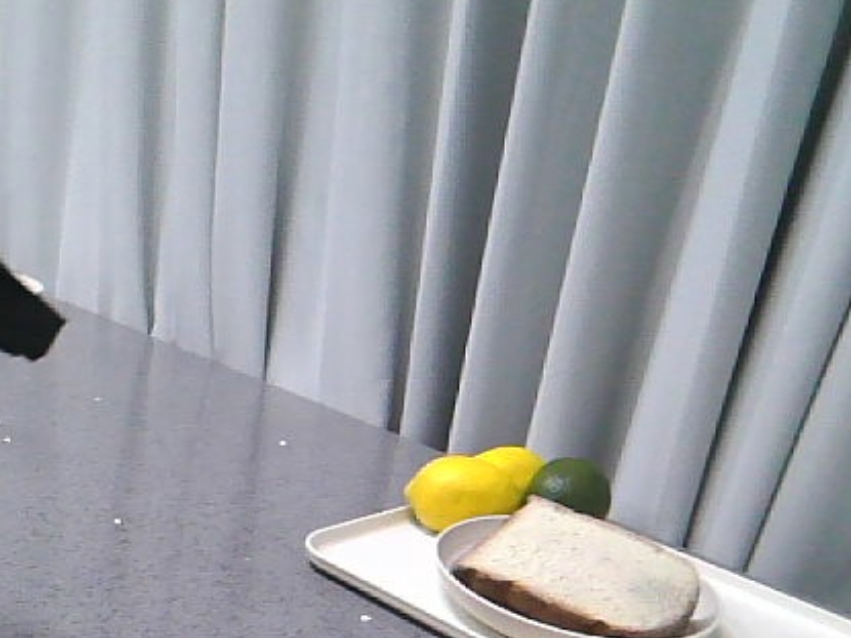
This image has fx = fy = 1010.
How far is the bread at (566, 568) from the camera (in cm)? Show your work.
Physical size ≈ 13.6 cm
Edges: (485, 539), (689, 613)
Size in pixels = √((689 - 485)² + (613 - 539)²) = 217 px
Depth = focal length × physical size / size in pixels = 1010 × 13.6 / 217 = 63.3 cm
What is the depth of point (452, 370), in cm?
105.3
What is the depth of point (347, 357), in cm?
110.2
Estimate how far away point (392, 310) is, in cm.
107.2
